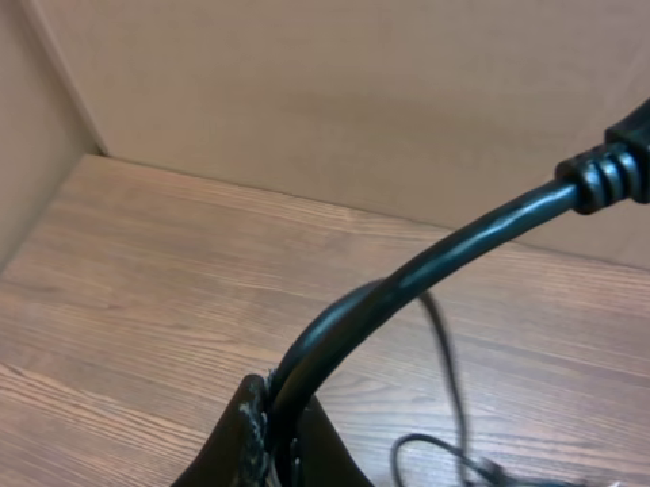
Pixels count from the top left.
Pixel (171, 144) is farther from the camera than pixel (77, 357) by 12.5 centimetres.
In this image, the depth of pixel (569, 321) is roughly 61.9 centimetres.
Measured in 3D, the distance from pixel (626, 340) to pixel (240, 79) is 60.4 centimetres.
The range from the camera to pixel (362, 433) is 53.5 centimetres.
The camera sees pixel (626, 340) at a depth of 60.7 centimetres.
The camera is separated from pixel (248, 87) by 56.0 centimetres.
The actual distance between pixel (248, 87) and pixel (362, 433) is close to 45.5 centimetres.
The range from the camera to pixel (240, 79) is 55.3 centimetres.
